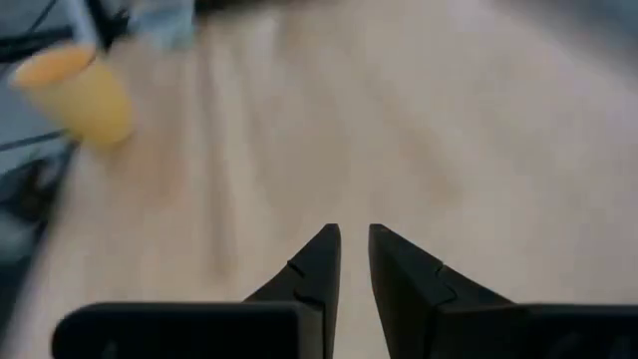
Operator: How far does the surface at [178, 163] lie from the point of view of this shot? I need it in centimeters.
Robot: 37.3 centimetres
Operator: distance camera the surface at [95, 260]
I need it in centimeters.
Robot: 31.1 centimetres
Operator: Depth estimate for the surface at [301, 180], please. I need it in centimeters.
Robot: 33.0 centimetres
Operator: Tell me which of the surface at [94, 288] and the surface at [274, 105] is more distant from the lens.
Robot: the surface at [274, 105]
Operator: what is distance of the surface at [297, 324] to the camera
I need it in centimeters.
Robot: 3.5 centimetres
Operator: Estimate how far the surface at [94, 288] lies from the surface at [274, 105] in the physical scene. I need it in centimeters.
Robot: 27.1 centimetres
